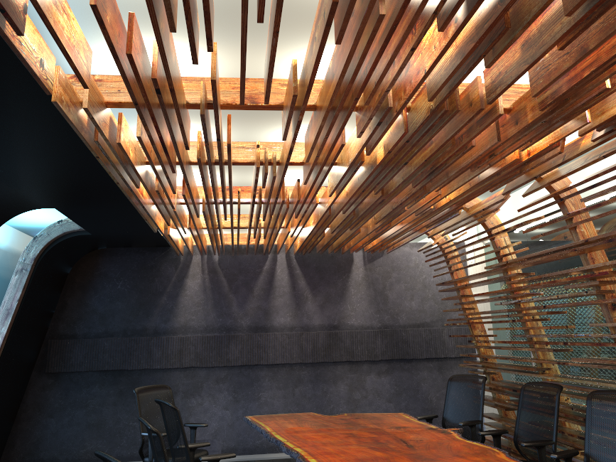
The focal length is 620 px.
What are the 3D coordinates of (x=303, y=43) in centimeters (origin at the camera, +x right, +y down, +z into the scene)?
(-3, -124, 402)

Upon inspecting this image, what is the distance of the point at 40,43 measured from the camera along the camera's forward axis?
2.91 metres

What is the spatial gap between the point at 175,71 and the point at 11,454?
26.2 ft

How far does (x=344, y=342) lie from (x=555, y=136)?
633cm

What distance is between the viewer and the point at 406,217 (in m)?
7.01

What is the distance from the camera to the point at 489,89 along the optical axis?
335 cm

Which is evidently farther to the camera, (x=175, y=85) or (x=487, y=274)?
(x=487, y=274)

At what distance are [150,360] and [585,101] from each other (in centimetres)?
775

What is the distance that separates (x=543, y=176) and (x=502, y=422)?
373cm

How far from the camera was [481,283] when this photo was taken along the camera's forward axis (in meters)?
7.46

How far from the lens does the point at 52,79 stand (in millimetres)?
3139

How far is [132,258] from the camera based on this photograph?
9816 millimetres

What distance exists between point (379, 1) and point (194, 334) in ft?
26.3

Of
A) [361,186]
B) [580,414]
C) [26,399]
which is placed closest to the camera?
[361,186]

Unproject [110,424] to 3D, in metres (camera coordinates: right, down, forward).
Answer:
(-2.80, 2.71, 9.44)

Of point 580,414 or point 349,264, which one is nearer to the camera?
point 580,414

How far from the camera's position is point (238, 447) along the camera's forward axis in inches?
377

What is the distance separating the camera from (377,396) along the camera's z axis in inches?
390

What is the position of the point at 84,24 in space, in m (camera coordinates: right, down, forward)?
(-1.37, -1.26, 3.70)

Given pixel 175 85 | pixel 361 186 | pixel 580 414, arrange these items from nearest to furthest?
1. pixel 175 85
2. pixel 361 186
3. pixel 580 414

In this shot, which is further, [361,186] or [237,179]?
[237,179]

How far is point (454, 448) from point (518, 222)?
14.7ft

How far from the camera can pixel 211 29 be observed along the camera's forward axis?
245cm
